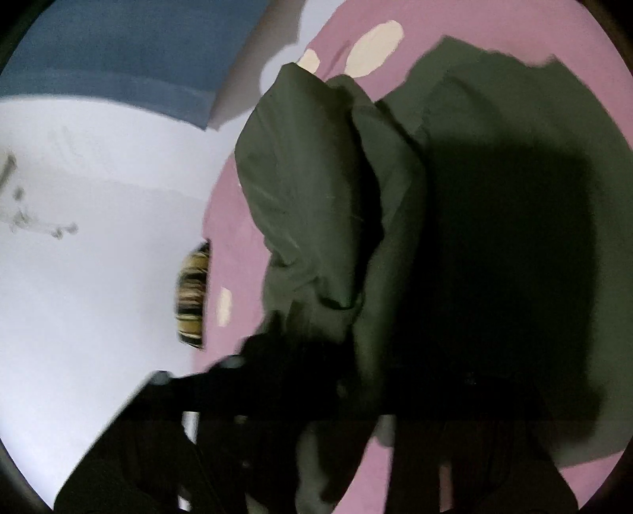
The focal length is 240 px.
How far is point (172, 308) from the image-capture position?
3.426 ft

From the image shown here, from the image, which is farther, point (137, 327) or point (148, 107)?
point (137, 327)

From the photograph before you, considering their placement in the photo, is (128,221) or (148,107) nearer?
(148,107)

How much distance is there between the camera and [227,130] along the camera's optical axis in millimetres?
805

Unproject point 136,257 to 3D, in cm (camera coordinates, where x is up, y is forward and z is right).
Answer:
(-0.5, 98.2, -89.8)

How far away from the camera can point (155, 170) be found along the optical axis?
0.968 metres

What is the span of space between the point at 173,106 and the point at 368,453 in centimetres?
93.3

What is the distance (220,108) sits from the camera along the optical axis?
70.2 cm

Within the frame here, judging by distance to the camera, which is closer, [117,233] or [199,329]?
[199,329]

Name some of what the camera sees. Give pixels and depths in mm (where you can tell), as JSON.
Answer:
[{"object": "garment", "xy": [316, 189]}, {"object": "curtain", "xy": [99, 59]}, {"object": "bed cover", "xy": [237, 221], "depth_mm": 574}]

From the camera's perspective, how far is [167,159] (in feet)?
2.990

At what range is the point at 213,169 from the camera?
3.356ft

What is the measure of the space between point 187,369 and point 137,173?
1.033 m

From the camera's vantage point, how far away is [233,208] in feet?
2.046

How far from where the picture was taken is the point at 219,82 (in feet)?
1.649

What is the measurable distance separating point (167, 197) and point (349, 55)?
1.247 m

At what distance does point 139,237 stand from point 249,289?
38.96 inches

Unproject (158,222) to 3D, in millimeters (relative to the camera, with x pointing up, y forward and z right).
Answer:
(184, 1093, -836)
